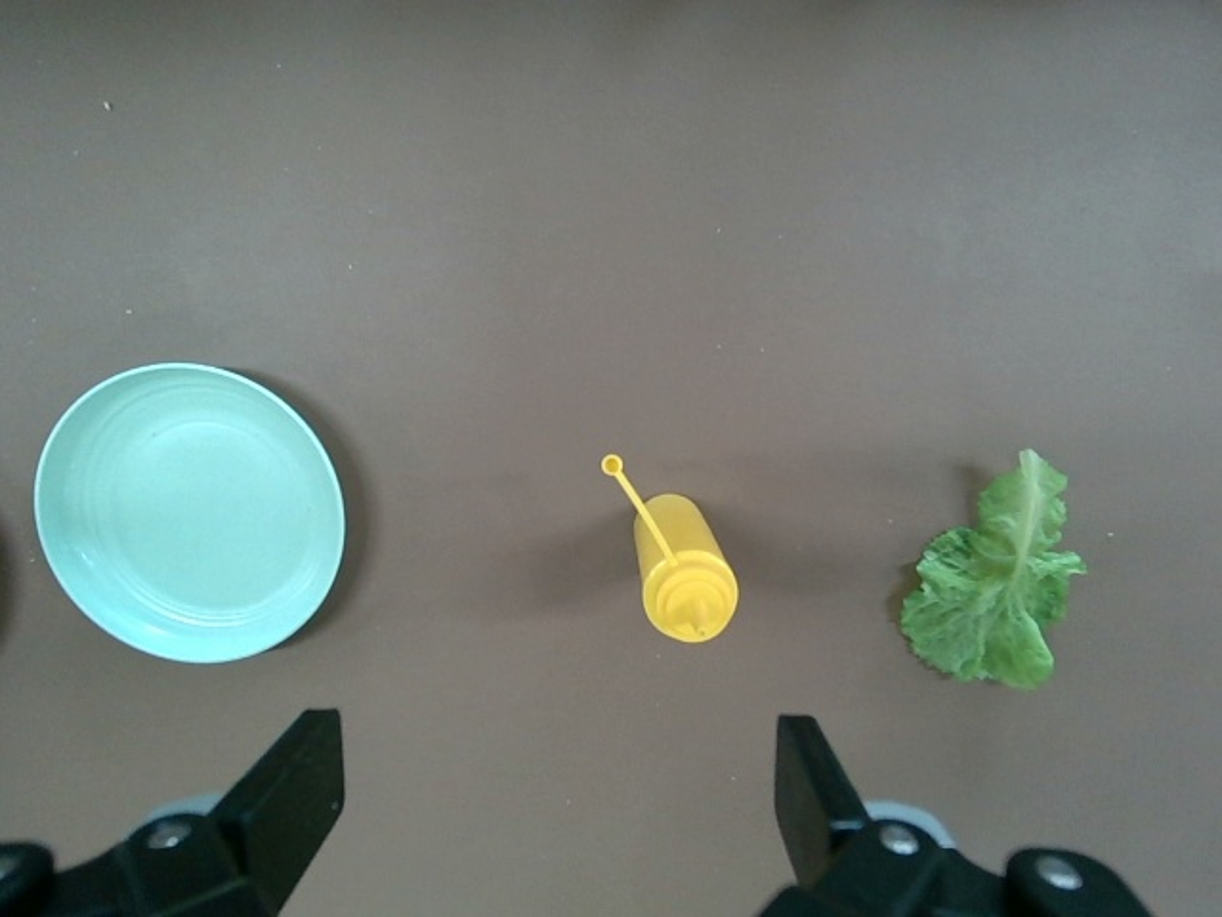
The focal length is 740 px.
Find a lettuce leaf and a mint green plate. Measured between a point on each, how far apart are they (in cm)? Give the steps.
Lettuce leaf: pixel (995, 581), depth ~ 49.3 cm
Mint green plate: pixel (188, 501), depth ~ 49.3 cm
Offset in the image plane ~ 54.5 cm
Depth offset = 49.3 - 49.3 = 0.0 cm
Total distance = sqrt(offset in the image plane**2 + depth offset**2) = sqrt(54.5**2 + 0.0**2) = 54.5 cm
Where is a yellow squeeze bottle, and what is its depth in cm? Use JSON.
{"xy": [690, 583], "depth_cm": 35.5}
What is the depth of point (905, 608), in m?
0.510
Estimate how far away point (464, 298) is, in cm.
47.9
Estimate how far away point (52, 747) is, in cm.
52.6
